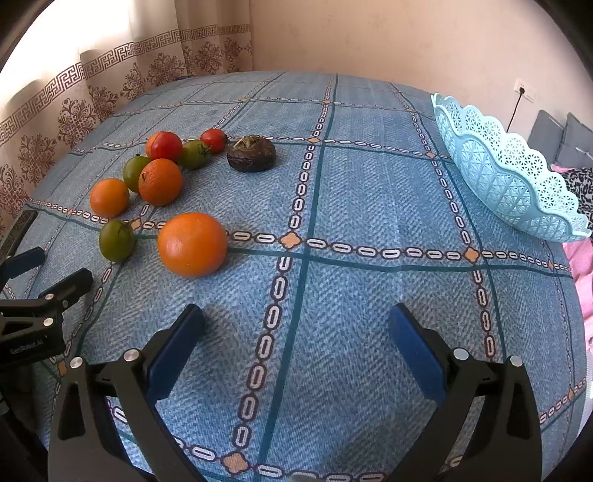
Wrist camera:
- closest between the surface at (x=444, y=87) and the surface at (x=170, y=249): the surface at (x=170, y=249)
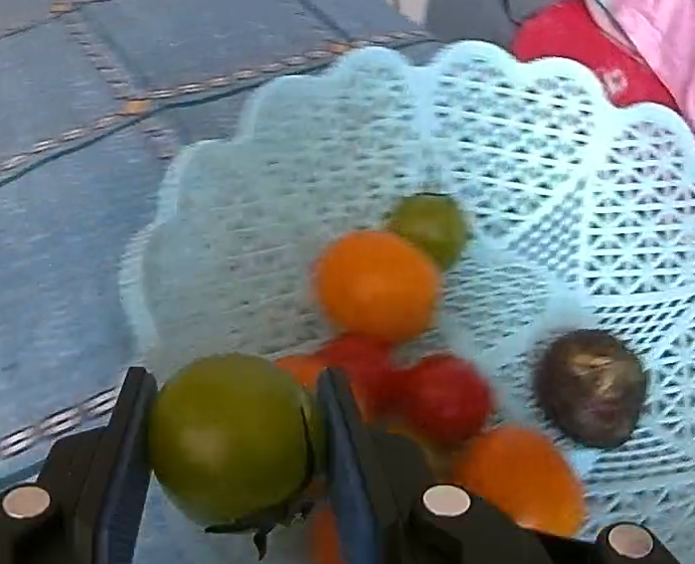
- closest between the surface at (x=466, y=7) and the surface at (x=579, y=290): the surface at (x=579, y=290)
